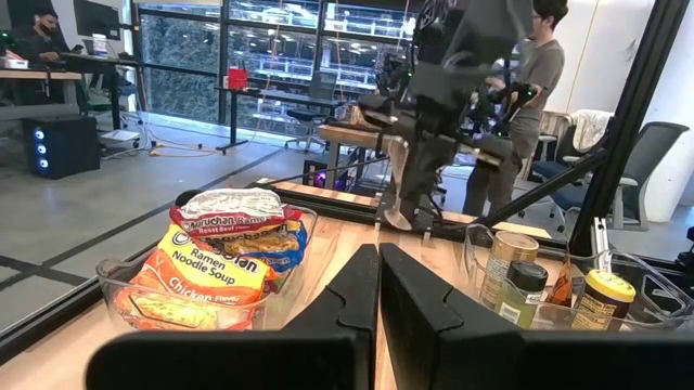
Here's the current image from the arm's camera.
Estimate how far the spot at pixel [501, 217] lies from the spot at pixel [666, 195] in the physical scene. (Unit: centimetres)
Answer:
The straight-line distance between the spot at pixel [666, 195] and the spot at pixel [501, 217] is 395.5 centimetres.
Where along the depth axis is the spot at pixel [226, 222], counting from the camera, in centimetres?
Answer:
The range from the camera to the spot at pixel [226, 222] is 39.1 centimetres.
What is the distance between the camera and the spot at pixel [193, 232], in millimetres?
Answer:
The spot at pixel [193, 232] lies at roughly 388 millimetres from the camera.
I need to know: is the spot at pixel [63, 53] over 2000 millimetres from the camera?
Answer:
Yep.
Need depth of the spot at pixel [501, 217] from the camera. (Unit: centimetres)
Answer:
Looking through the camera, the spot at pixel [501, 217] is about 72.9 centimetres away.
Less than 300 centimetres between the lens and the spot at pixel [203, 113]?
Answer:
Nope.
